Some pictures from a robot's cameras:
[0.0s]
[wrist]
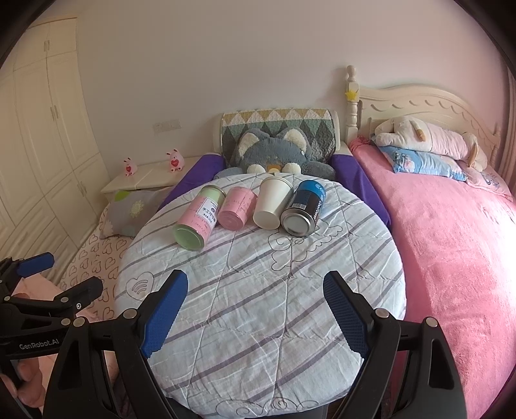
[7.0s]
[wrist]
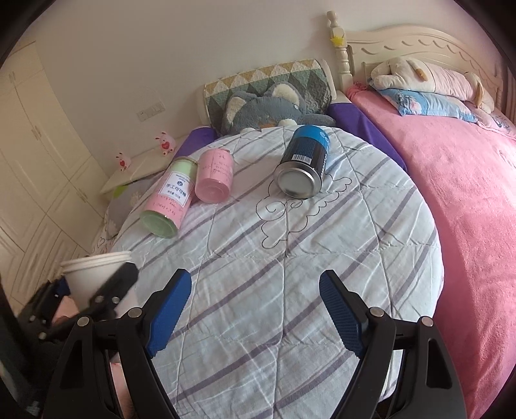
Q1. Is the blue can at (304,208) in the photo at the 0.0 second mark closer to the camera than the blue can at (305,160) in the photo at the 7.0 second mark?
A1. Nope.

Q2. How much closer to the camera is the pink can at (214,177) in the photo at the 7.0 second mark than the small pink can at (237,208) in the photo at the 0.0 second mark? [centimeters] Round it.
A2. 9

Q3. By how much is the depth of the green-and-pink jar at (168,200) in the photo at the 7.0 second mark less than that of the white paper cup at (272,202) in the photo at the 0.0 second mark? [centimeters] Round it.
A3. 9

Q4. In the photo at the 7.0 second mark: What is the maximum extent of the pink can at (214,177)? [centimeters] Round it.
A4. 9

